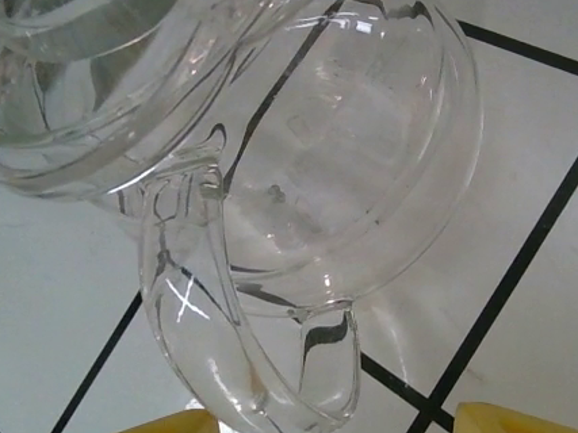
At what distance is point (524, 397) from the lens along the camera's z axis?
12.6 centimetres

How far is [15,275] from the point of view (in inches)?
8.40

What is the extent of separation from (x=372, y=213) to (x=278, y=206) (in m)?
0.035

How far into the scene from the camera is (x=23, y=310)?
0.677 ft

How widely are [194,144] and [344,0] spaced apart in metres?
0.077

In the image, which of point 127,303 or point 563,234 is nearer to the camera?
point 563,234

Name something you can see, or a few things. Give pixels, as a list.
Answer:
- clear glass dripper [94, 29]

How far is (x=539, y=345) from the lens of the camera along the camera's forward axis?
128 mm

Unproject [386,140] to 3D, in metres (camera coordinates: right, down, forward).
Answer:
(0.032, -0.025, 0.176)

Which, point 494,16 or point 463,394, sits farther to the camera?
point 494,16

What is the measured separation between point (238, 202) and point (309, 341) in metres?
0.059

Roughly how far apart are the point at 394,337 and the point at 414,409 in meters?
0.019

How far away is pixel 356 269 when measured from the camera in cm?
15.7

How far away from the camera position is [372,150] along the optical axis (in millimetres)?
177

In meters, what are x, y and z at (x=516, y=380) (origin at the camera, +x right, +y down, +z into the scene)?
(0.057, 0.041, 0.128)

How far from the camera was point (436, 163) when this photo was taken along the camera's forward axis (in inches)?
6.01

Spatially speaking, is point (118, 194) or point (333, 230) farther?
point (118, 194)

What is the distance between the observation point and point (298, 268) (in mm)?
170
